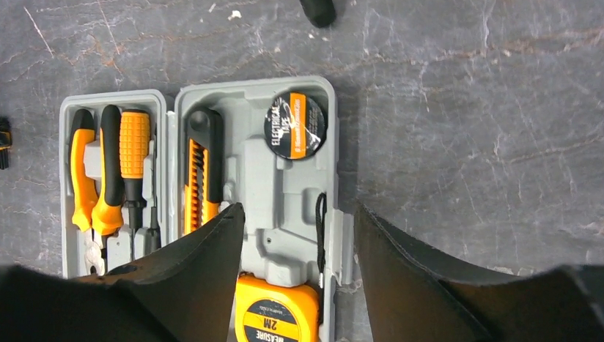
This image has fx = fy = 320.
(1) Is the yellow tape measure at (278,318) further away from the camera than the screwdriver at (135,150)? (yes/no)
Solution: no
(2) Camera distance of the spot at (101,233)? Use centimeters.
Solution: about 26.4 cm
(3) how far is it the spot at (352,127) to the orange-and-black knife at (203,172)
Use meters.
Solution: about 0.111 m
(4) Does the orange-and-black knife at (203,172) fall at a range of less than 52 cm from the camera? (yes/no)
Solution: yes
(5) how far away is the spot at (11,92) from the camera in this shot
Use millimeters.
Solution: about 337 mm
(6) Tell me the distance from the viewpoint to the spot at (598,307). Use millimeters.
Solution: about 31 mm
